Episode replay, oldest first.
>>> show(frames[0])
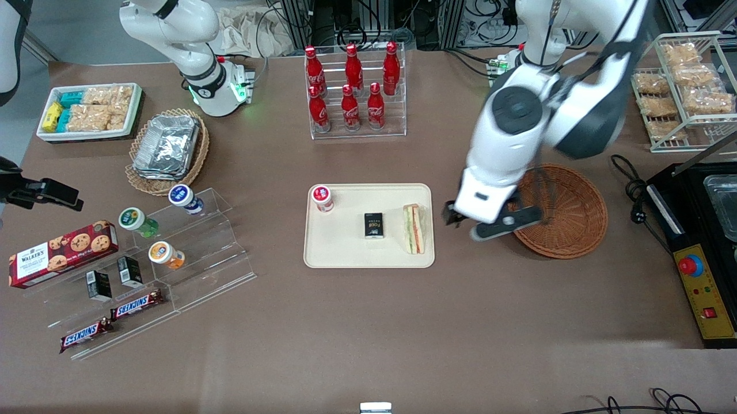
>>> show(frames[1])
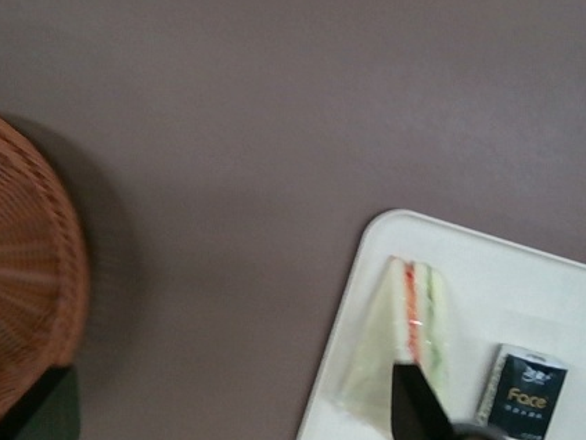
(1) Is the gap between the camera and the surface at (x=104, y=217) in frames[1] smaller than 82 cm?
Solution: yep
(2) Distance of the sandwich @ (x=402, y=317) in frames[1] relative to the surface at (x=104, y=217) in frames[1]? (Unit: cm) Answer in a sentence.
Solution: I'd say 27.5 cm.
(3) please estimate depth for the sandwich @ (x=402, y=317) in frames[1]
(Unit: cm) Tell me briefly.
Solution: About 47.2 cm from the camera.
